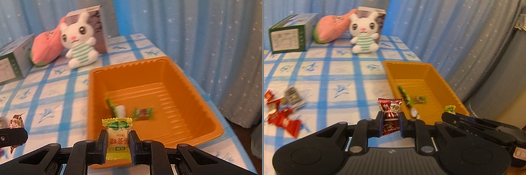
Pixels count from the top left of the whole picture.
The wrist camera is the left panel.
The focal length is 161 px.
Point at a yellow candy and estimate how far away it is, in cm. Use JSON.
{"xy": [117, 136], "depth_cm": 14.2}
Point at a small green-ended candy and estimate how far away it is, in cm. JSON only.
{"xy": [143, 113], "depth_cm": 33.9}
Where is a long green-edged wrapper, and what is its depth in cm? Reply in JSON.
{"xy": [112, 107], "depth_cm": 34.3}
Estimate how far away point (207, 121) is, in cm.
24.4
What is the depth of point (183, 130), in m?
0.305
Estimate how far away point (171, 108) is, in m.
0.357
